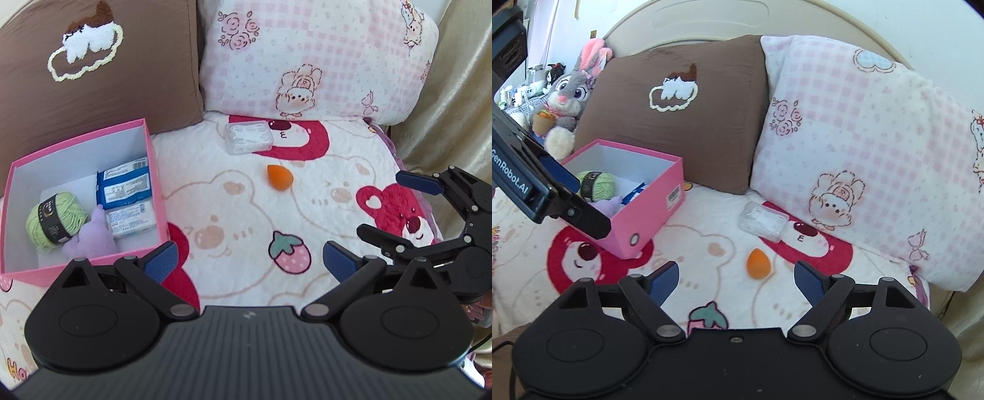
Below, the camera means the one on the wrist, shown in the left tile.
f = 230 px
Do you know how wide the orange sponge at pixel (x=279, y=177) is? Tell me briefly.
Looks like 4.6 centimetres.

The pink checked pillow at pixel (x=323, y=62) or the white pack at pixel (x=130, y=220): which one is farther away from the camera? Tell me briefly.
I'd go with the pink checked pillow.

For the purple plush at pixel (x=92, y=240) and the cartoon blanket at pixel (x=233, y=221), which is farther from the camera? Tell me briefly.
The cartoon blanket, I'd say.

